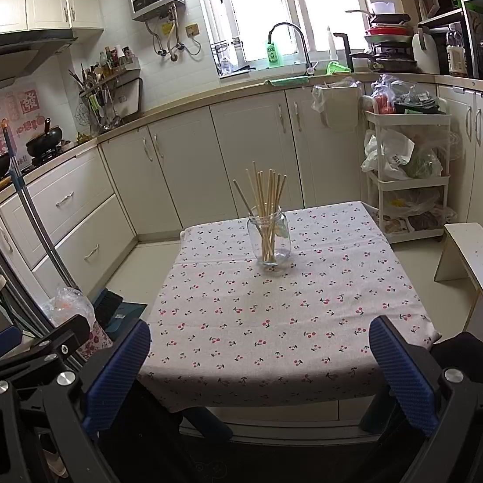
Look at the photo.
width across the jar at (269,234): 8.3 cm
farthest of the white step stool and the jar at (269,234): the white step stool
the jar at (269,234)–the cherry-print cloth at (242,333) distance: 20.7 cm
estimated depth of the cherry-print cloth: 44.2 cm
